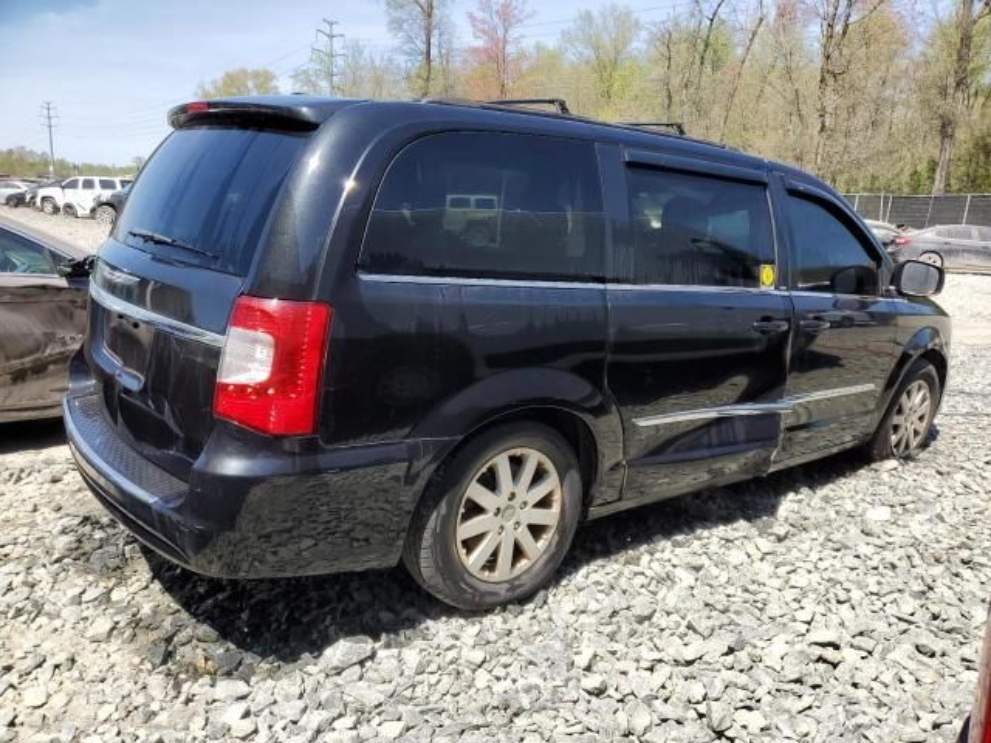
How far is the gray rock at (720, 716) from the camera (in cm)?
263.9
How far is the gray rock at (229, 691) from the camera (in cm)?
261.5
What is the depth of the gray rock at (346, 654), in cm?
280.5
